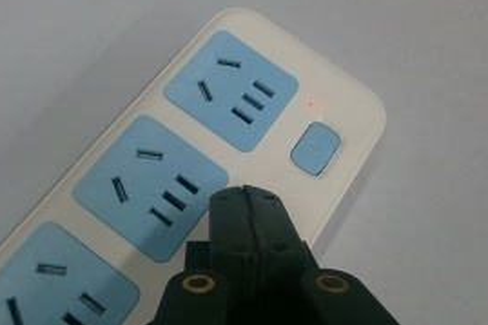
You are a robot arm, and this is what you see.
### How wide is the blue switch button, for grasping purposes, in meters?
0.010 m.

